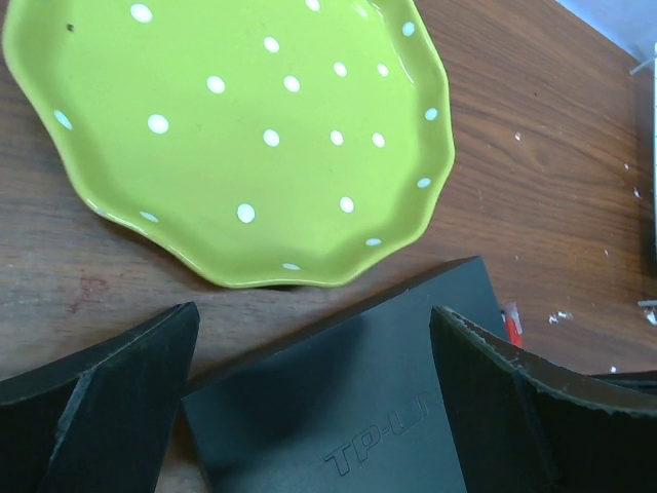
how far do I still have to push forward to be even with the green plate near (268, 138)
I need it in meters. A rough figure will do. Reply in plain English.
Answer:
Along the gripper's pointing direction, the green plate lies ahead of the fingertips by 0.08m.
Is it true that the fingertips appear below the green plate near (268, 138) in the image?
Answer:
Yes.
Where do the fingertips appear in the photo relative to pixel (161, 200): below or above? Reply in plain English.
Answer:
In the photo, the fingertips are below pixel (161, 200).
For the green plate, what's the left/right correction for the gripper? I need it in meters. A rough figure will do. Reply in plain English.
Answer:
Laterally, the green plate lies away from the gripper tips by 0.02m to the left.
